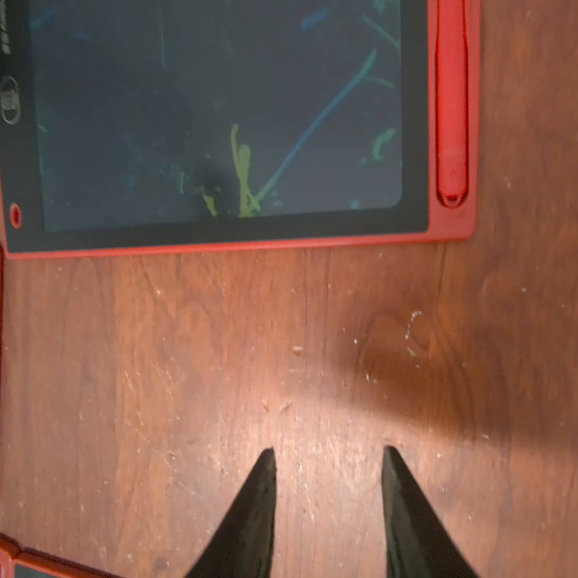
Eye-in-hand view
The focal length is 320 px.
| the writing tablet sideways correction (mm) | 49 left |
| the stylus side relative to gripper (left/right) | right |
| viewer distance to the stylus (mm) | 109 |
